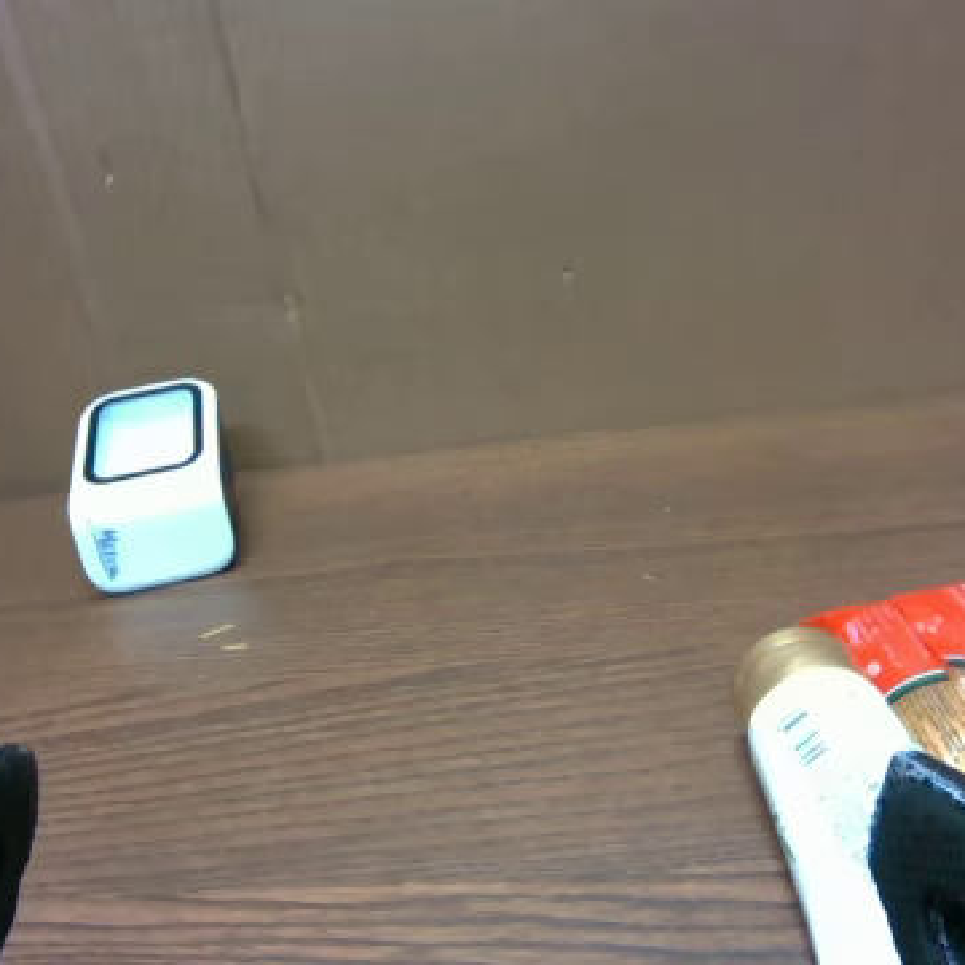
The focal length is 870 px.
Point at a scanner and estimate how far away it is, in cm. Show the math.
Pixel: (156, 483)
Endpoints: (70, 497), (227, 476)
Size in pixels = √((227 − 70)² + (497 − 476)²) = 158 px
Physical size ≈ 9.3 cm
Depth = focal length × physical size / size in pixels = 870 × 9.3 / 158 = 51.2 cm
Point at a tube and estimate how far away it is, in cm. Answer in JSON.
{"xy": [832, 765], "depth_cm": 27.2}
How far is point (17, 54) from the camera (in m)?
0.552
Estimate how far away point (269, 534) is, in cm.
56.5
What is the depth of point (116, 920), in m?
0.310
